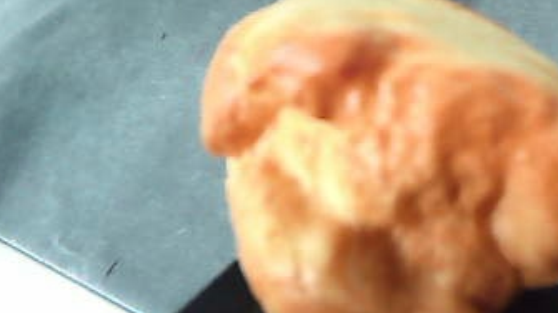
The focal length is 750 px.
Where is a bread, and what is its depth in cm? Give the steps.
Location: (422, 170)
Edge pixels: (216, 53), (523, 286)
Span in the image = sqrt((523 - 216)^2 + (286 - 53)^2) = 385 px
Real span: about 4.4 cm
Distance from the camera = focal length * real span / span in the image = 750 * 4.4 / 385 = 8.6 cm
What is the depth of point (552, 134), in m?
0.082
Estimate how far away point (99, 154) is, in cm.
50.0
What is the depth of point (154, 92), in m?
0.502
